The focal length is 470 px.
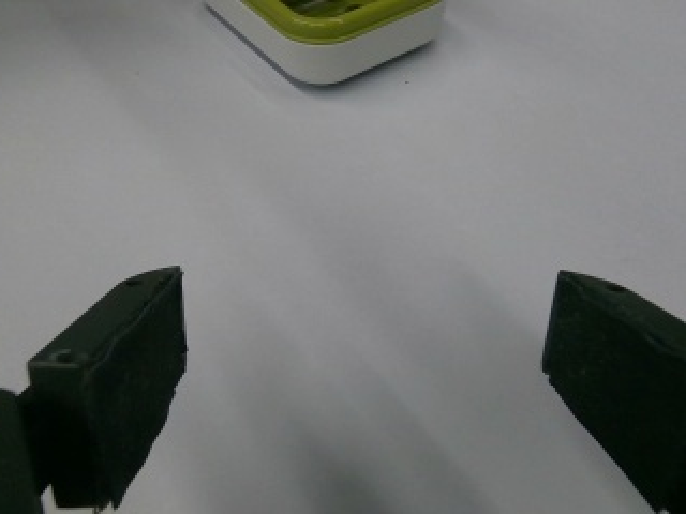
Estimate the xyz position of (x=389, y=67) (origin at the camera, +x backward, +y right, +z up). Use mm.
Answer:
(-239, 23, 97)

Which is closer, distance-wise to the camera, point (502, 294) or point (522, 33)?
point (502, 294)

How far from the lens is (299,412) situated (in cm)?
14.5

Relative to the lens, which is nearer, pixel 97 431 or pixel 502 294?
pixel 97 431

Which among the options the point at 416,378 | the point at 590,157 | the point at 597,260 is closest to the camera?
the point at 416,378

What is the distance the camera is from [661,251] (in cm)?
18.1

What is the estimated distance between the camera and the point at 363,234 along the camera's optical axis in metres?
0.182

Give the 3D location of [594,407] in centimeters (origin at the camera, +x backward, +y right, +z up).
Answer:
(-8.6, 4.5, -2.7)

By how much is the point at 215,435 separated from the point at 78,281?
80 mm

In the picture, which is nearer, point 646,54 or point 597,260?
point 597,260

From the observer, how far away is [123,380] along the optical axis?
7.1 centimetres

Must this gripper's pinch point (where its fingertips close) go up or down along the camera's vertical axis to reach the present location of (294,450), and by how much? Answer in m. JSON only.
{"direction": "down", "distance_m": 0.050}

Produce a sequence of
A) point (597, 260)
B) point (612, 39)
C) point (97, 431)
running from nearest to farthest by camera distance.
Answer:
point (97, 431)
point (597, 260)
point (612, 39)

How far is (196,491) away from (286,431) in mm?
30

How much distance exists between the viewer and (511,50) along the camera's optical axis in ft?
0.816

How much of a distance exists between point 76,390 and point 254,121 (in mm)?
175

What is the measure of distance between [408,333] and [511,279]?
0.045 meters

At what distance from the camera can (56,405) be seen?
6.3 centimetres

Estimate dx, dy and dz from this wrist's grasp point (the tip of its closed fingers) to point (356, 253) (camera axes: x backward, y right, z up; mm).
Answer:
(-64, 2, 10)

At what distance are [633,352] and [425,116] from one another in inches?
6.47

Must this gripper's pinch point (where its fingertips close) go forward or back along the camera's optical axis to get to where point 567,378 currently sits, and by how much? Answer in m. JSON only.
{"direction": "back", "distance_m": 0.020}

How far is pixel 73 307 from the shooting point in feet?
0.532

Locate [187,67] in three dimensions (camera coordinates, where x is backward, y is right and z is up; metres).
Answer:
(-0.238, -0.081, 0.099)

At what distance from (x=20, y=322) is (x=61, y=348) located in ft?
0.389

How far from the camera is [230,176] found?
19.7 cm

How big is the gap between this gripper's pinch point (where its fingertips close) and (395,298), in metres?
0.057

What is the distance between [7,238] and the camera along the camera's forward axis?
0.178 meters
